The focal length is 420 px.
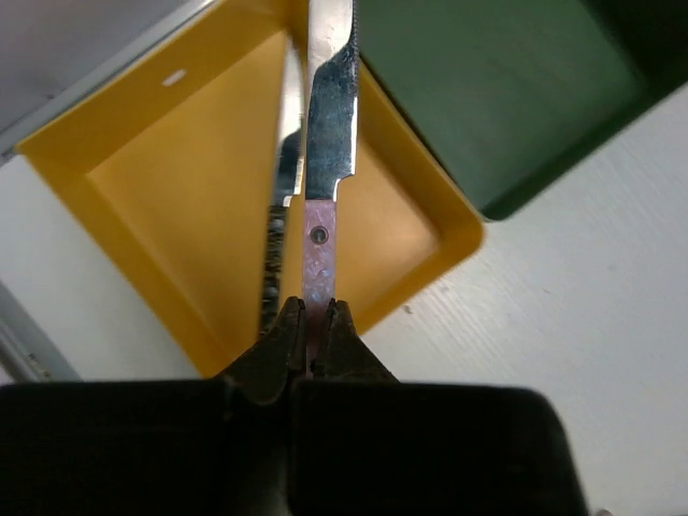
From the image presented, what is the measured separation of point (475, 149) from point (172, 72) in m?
0.204

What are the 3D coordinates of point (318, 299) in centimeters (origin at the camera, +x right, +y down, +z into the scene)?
(-0.5, 1.2, 13.2)

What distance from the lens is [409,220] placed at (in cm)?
29.6

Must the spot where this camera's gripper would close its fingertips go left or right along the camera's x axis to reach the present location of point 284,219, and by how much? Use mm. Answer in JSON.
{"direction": "left", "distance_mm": 30}

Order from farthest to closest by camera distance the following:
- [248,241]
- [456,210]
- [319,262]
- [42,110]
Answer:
[42,110]
[248,241]
[456,210]
[319,262]

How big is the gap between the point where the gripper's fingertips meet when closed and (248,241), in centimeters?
15.5

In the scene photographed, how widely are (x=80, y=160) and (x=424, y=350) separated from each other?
0.859ft

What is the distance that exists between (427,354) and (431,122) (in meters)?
0.164

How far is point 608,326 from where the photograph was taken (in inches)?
11.99

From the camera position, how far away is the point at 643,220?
304 millimetres

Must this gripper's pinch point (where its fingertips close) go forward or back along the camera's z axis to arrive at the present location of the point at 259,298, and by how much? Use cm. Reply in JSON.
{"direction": "forward", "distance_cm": 14.3}

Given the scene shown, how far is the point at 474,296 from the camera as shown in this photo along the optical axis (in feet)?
0.984

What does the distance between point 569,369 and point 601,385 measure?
0.028 m

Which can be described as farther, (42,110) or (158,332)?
(42,110)

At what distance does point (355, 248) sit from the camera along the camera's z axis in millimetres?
295

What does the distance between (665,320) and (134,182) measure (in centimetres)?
39.3

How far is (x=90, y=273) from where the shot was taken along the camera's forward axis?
0.947ft

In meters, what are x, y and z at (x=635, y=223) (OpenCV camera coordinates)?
(0.219, -0.028, 0.304)

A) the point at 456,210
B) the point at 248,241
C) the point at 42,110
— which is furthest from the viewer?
the point at 42,110

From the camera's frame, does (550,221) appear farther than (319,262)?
Yes

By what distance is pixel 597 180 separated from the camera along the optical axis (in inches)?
11.90

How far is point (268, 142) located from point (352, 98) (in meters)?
0.174

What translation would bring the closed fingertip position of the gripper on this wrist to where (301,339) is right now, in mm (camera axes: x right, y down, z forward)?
(-3, 3, -43)

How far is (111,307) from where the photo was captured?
29.0 centimetres

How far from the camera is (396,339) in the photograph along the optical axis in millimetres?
298

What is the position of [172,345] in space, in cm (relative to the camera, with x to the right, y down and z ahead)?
(-11.3, 5.8, 29.1)
